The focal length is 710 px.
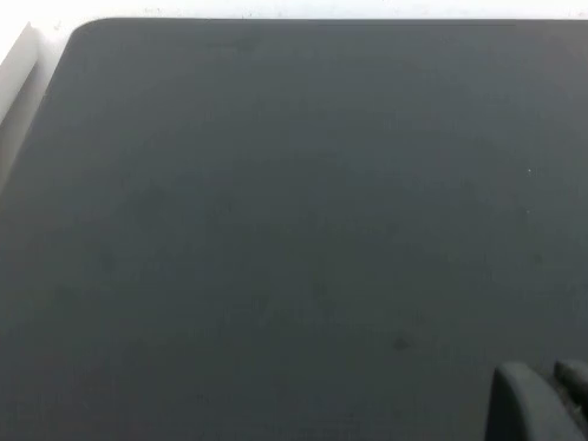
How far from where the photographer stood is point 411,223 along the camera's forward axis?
1.343 feet

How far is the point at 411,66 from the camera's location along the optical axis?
55.5 cm

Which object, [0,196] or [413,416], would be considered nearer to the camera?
[413,416]

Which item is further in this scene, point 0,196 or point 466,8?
point 466,8

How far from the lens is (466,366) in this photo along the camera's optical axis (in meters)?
0.332

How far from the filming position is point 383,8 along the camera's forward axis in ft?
2.126

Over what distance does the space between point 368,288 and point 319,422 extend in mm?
86

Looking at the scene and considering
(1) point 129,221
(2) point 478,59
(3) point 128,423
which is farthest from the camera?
(2) point 478,59

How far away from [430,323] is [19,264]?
215 mm

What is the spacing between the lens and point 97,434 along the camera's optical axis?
29.9 cm

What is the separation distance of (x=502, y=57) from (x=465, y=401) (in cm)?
33.8

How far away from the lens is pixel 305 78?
0.540 meters

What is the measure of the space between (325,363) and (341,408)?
0.082ft

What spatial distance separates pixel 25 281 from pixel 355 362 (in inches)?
6.88

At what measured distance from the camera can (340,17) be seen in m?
0.650

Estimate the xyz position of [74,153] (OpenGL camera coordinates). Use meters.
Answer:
(-0.141, 0.043, -0.455)

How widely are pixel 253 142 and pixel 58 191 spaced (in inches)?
5.06

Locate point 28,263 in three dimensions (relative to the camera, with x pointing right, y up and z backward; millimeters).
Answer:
(-141, -23, -376)

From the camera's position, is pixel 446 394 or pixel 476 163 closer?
pixel 446 394

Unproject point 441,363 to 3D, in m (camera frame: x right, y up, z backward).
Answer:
(0.068, -0.067, -0.333)

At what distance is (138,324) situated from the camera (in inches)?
13.61

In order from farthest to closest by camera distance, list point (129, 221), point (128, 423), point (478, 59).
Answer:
point (478, 59), point (129, 221), point (128, 423)

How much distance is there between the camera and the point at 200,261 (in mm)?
381
